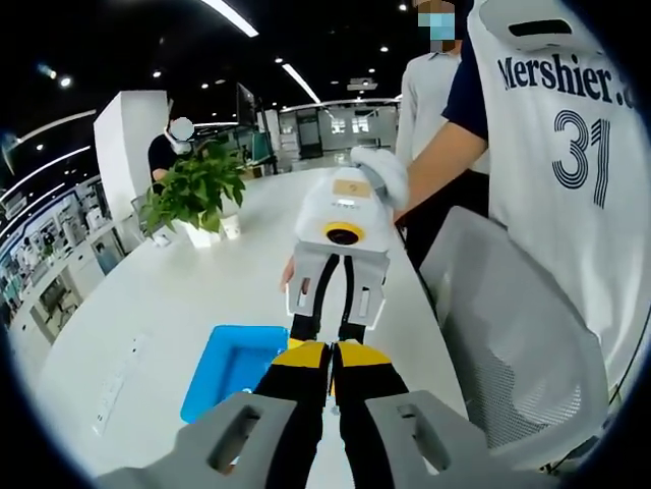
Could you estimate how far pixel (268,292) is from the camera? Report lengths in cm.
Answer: About 42.5 centimeters
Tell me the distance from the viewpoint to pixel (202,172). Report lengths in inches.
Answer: About 19.5 inches
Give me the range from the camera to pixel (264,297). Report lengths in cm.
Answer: About 41.2 centimeters
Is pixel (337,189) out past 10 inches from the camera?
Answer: No
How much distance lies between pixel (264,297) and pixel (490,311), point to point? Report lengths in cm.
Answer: About 40.7 centimeters
